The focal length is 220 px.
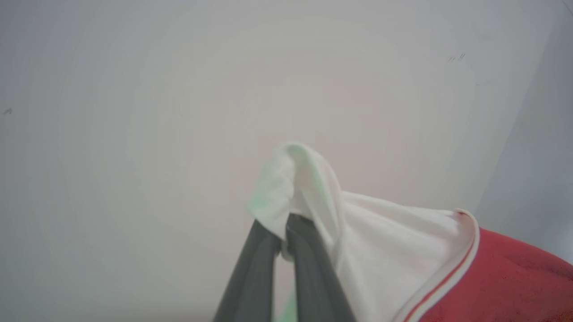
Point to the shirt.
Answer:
(514, 281)

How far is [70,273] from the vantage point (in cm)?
32.2

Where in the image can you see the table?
[134,133]

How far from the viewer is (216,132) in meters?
0.344
